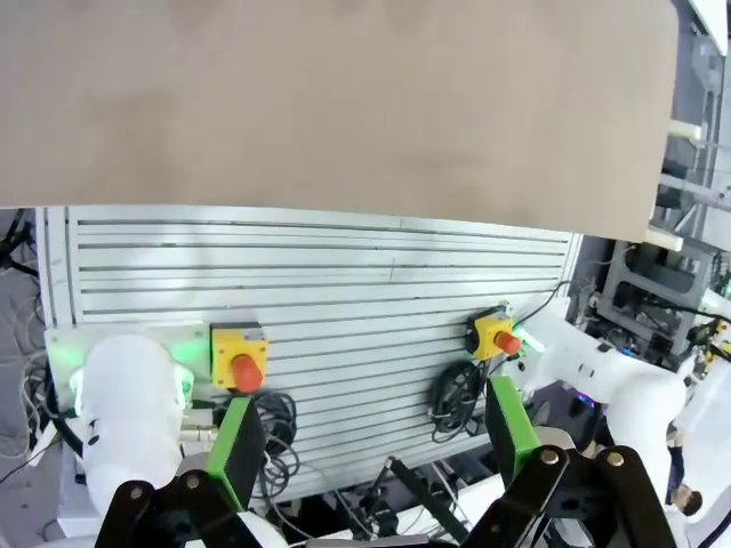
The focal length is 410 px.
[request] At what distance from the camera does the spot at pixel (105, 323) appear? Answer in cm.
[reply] Roughly 48.1 cm from the viewpoint.
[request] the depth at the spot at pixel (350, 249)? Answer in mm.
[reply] The camera is 627 mm from the spot at pixel (350, 249).
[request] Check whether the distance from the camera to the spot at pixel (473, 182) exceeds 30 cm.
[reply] yes
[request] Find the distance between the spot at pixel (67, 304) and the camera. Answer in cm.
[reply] Close to 44.6 cm.
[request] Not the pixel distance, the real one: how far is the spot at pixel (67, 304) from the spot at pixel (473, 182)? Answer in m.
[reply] Best guess: 0.560 m.
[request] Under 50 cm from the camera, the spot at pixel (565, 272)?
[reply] no
